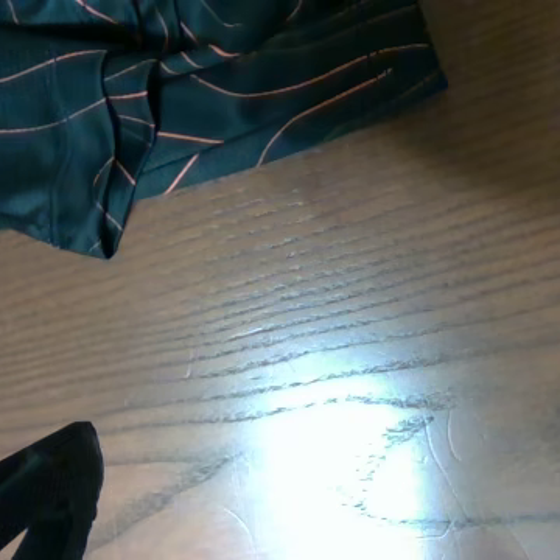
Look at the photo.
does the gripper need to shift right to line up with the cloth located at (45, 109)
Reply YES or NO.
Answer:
NO
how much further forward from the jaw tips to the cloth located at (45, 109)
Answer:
12.1 centimeters
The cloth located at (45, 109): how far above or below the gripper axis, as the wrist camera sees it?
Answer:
up by 5.1 centimeters
